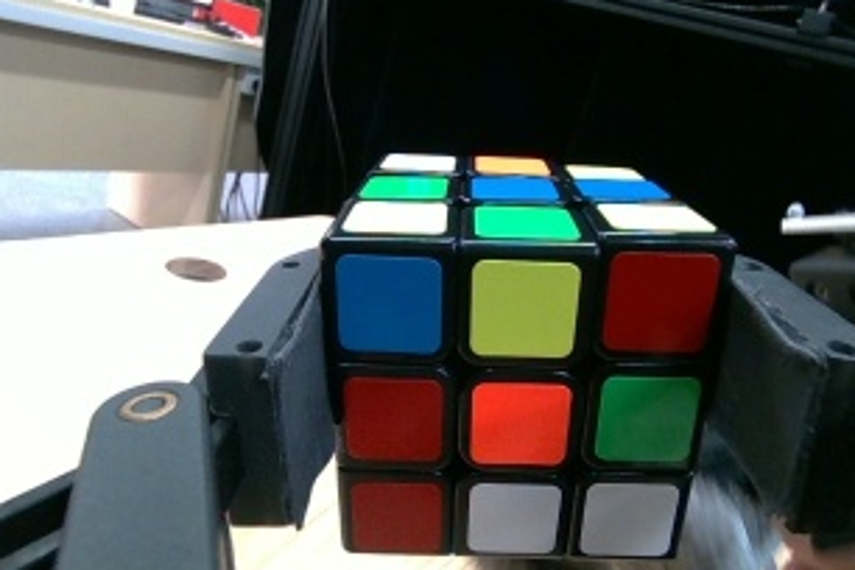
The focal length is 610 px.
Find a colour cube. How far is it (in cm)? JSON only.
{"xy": [523, 275], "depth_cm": 9.0}
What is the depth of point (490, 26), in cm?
140.3
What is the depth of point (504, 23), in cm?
138.7
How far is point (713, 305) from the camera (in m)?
0.092
